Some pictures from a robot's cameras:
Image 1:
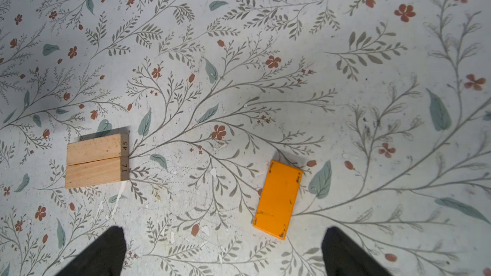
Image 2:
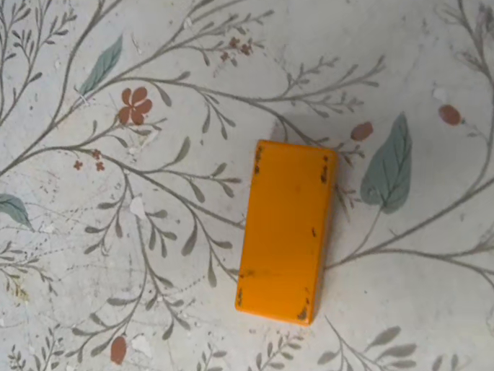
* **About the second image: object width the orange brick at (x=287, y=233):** 30 millimeters
